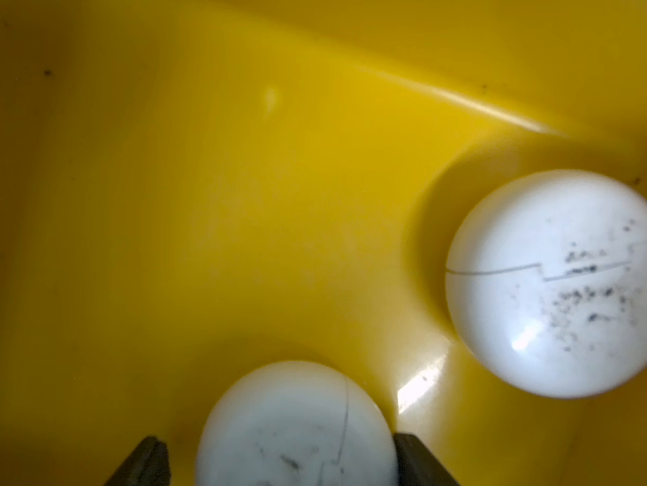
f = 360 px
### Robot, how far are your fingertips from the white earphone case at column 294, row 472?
It's 1.8 centimeters.

